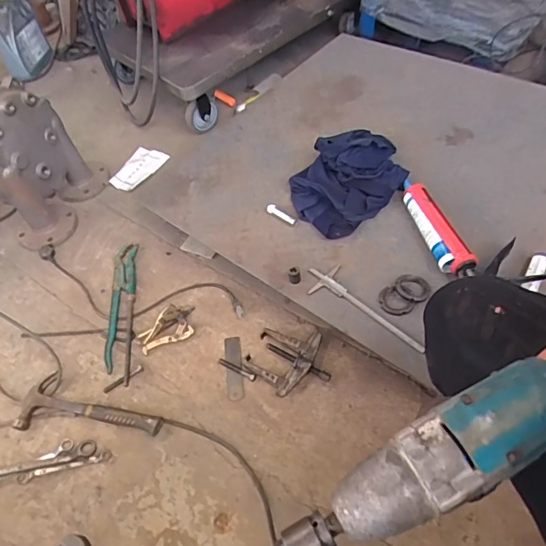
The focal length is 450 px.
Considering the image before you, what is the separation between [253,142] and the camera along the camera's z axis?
1310 mm

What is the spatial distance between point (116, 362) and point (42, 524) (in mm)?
334

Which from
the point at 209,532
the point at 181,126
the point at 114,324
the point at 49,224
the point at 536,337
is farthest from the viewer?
the point at 181,126

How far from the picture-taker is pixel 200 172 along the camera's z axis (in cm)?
124.6

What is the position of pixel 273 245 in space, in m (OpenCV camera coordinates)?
(0.002, -0.065, 1.067)

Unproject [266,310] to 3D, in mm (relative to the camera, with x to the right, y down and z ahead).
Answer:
(-15, 90, 1085)

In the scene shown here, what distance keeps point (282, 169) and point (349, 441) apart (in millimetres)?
689

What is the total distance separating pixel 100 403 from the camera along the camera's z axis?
3.241 feet

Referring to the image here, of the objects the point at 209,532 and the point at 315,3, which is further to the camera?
the point at 315,3

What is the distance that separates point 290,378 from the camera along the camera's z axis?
3.127ft

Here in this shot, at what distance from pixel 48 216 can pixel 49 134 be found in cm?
22.3

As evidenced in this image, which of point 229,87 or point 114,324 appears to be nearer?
point 114,324

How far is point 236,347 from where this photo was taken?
3.389ft

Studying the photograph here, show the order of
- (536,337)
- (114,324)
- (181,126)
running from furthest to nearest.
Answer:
1. (181,126)
2. (114,324)
3. (536,337)

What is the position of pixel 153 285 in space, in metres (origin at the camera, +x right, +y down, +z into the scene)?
(-0.310, 0.033, 1.171)

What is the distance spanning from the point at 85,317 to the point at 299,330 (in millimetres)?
535

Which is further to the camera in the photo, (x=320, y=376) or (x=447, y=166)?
(x=447, y=166)

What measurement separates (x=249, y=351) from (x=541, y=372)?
690mm

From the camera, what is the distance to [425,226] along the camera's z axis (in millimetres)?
1006

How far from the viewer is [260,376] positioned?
0.975 metres

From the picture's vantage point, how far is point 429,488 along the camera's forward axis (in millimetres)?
364

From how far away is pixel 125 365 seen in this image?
1.029 meters

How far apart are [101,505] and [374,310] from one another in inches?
25.83
